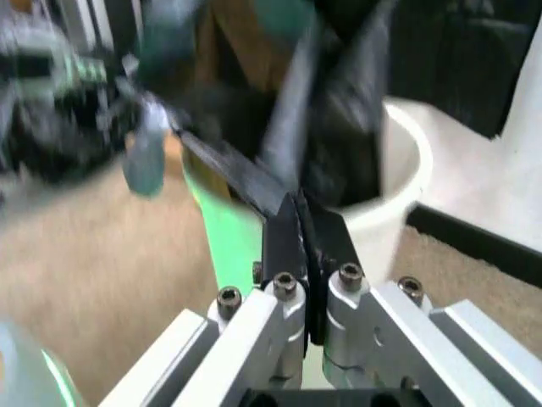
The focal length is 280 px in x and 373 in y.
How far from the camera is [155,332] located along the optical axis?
0.479m

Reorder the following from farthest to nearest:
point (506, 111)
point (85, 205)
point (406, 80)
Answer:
point (85, 205) > point (406, 80) > point (506, 111)

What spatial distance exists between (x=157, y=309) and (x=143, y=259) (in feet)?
0.414

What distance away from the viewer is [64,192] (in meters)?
0.810

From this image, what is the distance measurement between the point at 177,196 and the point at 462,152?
67.1cm

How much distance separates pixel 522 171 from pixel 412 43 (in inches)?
9.92

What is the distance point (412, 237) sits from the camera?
0.613 m

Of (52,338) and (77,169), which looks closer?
(52,338)

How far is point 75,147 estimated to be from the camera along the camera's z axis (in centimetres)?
84.9

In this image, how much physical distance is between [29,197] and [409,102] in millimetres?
1037

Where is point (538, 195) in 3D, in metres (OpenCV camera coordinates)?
(0.464, -0.012, 0.465)

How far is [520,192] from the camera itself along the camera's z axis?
1.576 ft

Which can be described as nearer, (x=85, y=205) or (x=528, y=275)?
(x=528, y=275)

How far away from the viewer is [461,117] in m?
0.458

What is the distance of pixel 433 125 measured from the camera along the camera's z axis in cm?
53.9

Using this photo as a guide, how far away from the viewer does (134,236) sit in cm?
66.2

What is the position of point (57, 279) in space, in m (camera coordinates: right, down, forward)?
(-0.447, 0.118, 0.576)

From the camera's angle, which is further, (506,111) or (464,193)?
(464,193)

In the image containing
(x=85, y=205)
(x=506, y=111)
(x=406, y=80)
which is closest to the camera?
(x=506, y=111)

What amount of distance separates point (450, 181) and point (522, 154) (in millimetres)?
112

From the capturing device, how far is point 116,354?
1.498 feet

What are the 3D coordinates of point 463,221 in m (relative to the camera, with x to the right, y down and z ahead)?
(0.405, 0.026, 0.562)

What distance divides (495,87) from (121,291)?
2.285 ft
